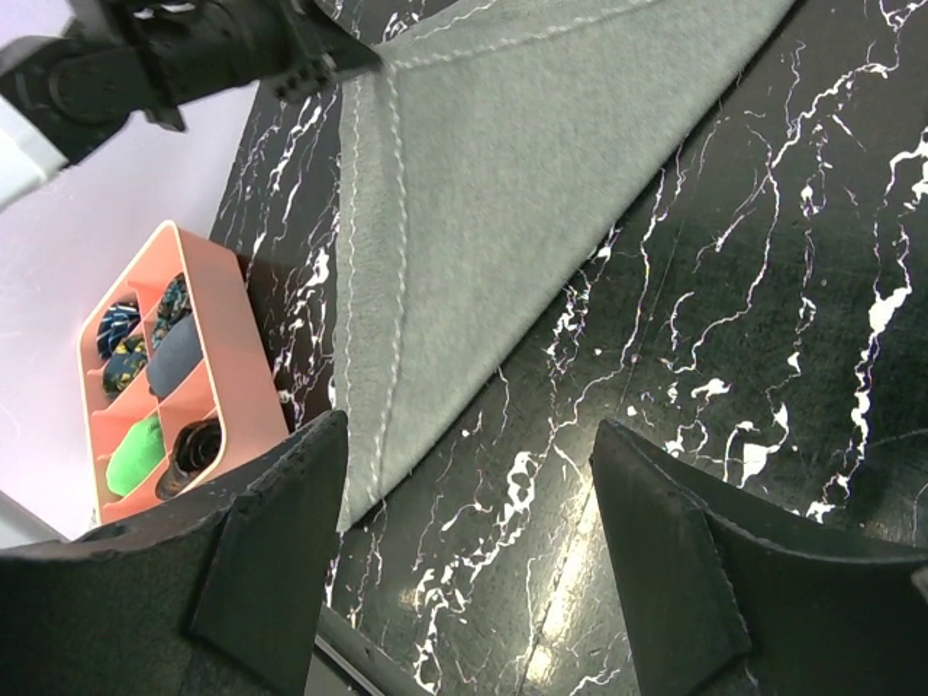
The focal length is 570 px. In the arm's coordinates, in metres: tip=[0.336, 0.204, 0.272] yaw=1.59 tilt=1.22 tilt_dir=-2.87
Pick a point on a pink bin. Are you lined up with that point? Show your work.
Pink bin: pixel (229, 387)
Spot straight below the gripper: (698, 474)
Gap right in the picture: about -0.398 m
Gap up in the picture: about 0.093 m
Picture right, in the arm's axes = (cos(yaw), sin(yaw)) = (cos(1.59), sin(1.59)) = (-0.019, 1.000)
Picture up, in the arm's axes = (-sin(yaw), cos(yaw)) = (-1.000, -0.019)
Move = gap right * picture right + gap up * picture up = -0.398 * (-0.019, 1.000) + 0.093 * (-1.000, -0.019) = (-0.085, -0.400) m
New position = tip + move = (0.336, 0.204) + (-0.085, -0.400) = (0.251, -0.196) m
Length of the move = sqrt((-0.085)^2 + (-0.400)^2) = 0.409 m
Lined up (within 0.02 m)? 0.409 >= 0.02, so no
